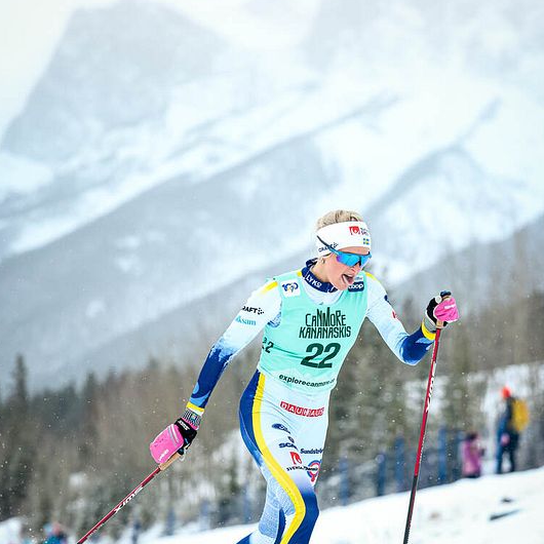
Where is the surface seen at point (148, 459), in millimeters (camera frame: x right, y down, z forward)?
(-6660, 10089, 40798)

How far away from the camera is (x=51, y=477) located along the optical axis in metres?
42.3

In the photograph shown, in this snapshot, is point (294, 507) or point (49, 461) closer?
point (294, 507)

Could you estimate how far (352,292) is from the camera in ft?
18.6

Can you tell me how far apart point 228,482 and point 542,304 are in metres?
25.5

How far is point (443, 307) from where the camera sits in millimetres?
5476

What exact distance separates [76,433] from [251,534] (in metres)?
51.5

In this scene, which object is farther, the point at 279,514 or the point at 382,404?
the point at 382,404

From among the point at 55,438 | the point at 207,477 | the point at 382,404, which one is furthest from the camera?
the point at 55,438

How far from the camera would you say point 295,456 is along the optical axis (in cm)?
525

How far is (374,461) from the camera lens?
1148 inches

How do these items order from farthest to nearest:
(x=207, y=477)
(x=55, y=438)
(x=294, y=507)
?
(x=55, y=438) → (x=207, y=477) → (x=294, y=507)

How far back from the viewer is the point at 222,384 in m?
43.6

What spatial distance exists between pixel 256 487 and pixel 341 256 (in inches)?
1294

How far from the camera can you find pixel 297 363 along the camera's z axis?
5.45 meters

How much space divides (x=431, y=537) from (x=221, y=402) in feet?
113

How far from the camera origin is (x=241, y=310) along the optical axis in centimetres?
536

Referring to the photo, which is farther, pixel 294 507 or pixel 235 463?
pixel 235 463

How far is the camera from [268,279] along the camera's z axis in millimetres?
5547

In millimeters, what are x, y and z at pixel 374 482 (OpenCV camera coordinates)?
(3947, 8153, 29310)

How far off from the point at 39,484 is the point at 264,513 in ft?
126

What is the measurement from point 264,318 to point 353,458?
25233 millimetres

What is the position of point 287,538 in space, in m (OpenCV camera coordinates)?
(0.10, 1.75, 4.97)
